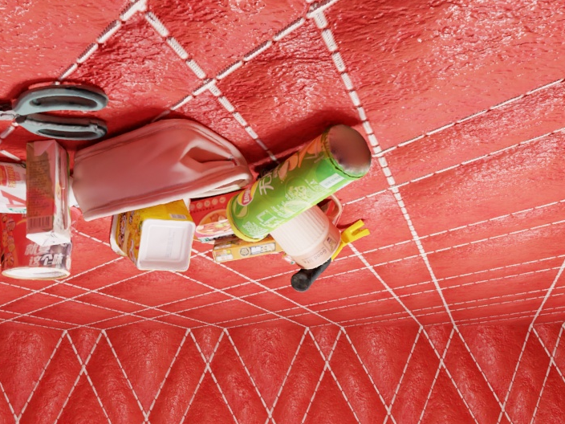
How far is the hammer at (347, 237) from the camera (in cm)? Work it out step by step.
Edges: (293, 288), (363, 224)
True span across the line of sight ≈ 16.2 cm
Span in the image = sqrt((363 - 293)^2 + (288 - 224)^2) = 95 px
Focal length ≈ 740 px
Distance from the camera = focal length * true span / span in the image = 740 * 16.2 / 95 = 126.2 cm
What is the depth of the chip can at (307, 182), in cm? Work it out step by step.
Edges: (230, 225), (365, 141)
True span across the line of sight ≈ 20.2 cm
Span in the image = sqrt((365 - 230)^2 + (225 - 141)^2) = 159 px
Distance from the camera = focal length * true span / span in the image = 740 * 20.2 / 159 = 94.0 cm
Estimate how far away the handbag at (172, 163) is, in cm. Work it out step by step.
Edges: (71, 187), (241, 152)
True span across the line of sight ≈ 22.5 cm
Span in the image = sqrt((241 - 71)^2 + (187 - 152)^2) = 174 px
Distance from the camera = focal length * true span / span in the image = 740 * 22.5 / 174 = 95.7 cm
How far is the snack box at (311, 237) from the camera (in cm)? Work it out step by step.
Edges: (278, 244), (340, 206)
True span across the line of sight ≈ 12.5 cm
Span in the image = sqrt((340 - 278)^2 + (244 - 206)^2) = 73 px
Distance from the camera = focal length * true span / span in the image = 740 * 12.5 / 73 = 126.7 cm
